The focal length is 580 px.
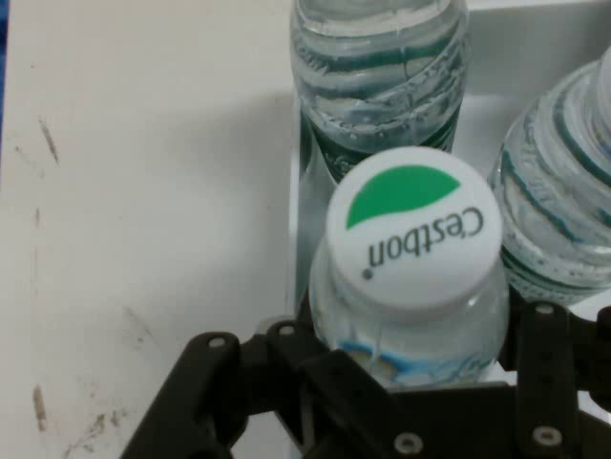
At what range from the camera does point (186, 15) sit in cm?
36.7

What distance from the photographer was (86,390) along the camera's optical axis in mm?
317

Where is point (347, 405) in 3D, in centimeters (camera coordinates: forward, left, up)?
(10.4, -0.8, -3.2)

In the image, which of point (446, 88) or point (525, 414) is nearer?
point (525, 414)

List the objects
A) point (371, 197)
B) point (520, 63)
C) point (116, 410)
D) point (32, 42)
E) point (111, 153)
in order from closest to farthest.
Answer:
point (371, 197) → point (520, 63) → point (116, 410) → point (111, 153) → point (32, 42)

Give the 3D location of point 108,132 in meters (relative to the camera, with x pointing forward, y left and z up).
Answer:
(0.356, 0.121, 0.059)

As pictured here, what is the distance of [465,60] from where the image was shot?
18.6 centimetres

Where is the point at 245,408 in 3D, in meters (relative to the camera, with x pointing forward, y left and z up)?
(0.143, 0.015, -0.044)

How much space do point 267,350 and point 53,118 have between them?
28.4cm

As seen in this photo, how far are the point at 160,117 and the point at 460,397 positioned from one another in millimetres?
284

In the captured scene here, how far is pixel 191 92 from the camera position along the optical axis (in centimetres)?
35.2

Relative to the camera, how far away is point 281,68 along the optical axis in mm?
346

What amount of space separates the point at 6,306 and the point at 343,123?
25.1 cm

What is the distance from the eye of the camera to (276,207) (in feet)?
1.064

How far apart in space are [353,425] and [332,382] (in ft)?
0.045

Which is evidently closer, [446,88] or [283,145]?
[446,88]

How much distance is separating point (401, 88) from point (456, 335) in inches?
3.06

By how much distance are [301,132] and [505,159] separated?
0.311ft

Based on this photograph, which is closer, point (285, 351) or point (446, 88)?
point (285, 351)

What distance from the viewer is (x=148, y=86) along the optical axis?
1.177 ft

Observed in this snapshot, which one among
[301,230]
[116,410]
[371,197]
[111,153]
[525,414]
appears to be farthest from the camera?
[111,153]

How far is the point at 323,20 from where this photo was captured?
165mm

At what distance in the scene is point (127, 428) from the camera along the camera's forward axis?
308 mm
